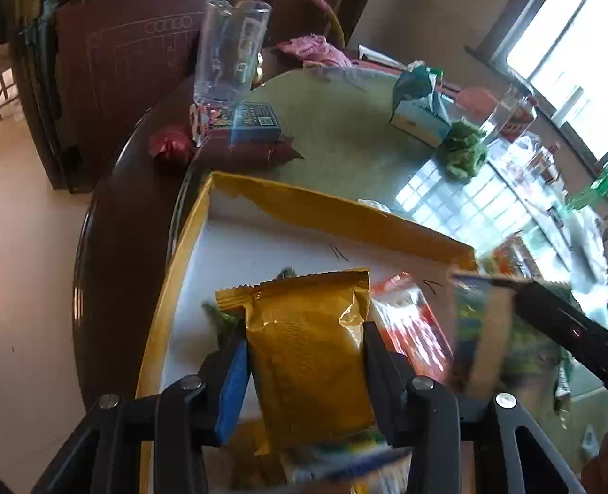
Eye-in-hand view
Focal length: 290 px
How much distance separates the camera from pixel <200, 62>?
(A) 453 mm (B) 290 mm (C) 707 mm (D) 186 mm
(B) 290 mm
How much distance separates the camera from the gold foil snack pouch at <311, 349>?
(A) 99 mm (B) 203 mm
(A) 99 mm
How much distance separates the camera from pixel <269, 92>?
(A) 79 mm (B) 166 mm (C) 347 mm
(C) 347 mm
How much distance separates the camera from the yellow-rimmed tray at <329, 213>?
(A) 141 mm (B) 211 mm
(B) 211 mm
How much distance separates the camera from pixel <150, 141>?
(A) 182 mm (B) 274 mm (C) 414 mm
(B) 274 mm
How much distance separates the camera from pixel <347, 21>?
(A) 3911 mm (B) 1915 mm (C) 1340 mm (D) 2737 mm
(C) 1340 mm
